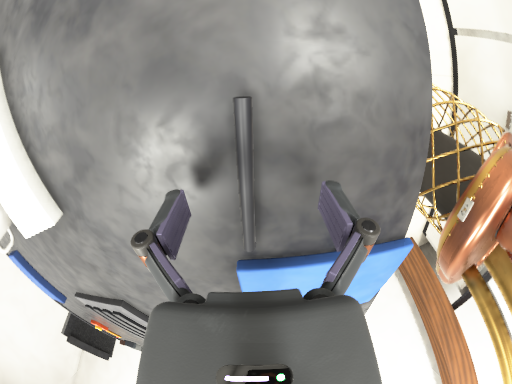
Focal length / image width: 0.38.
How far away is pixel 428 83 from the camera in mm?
99

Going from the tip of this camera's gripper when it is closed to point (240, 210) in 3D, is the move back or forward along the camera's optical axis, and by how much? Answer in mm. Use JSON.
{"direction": "forward", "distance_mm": 24}

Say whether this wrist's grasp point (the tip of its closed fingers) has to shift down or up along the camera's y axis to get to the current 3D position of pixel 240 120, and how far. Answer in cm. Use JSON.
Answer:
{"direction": "up", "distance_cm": 4.9}

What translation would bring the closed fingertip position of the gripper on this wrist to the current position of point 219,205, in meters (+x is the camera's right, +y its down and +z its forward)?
(-0.030, 0.007, 0.029)

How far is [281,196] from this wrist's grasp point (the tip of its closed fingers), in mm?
34

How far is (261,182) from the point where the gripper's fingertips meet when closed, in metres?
0.02

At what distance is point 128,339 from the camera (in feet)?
2.63

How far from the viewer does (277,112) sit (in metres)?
0.12

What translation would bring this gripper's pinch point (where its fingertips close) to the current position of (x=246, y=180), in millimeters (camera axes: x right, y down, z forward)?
(-5, -13, 2)

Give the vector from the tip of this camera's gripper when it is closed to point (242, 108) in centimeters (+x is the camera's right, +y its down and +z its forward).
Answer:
(-0.6, -5.5, -2.8)

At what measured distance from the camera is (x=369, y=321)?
1258 mm

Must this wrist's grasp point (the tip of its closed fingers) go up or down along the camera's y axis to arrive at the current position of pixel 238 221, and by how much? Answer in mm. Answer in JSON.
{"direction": "down", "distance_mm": 23}

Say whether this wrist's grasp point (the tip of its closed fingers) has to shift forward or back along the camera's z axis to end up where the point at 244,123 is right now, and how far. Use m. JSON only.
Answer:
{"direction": "back", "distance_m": 0.022}

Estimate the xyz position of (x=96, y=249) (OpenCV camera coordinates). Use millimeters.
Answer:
(-239, 86, 210)

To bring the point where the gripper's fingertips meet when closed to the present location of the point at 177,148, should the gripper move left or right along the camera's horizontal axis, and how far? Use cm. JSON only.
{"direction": "left", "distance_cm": 5.7}

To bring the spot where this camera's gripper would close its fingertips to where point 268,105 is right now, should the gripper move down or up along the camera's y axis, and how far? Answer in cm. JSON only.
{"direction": "up", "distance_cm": 6.2}

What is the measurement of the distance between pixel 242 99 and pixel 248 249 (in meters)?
0.14

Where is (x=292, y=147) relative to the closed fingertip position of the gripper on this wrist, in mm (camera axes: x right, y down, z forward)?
(29, -37, 0)
